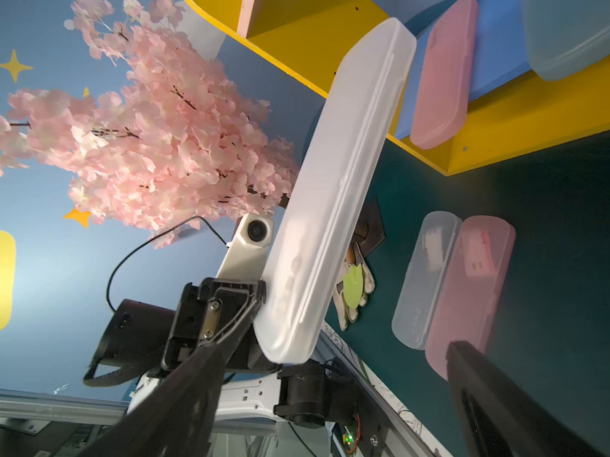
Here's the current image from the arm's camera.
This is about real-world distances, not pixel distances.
- Euclidean distance point column 532, row 218 to point column 548, row 301: 9.9 centimeters
- distance camera to point column 120, row 176: 38.8 centimeters
- 3D distance between point column 73, row 266 and point column 532, row 372: 85.1 centimeters
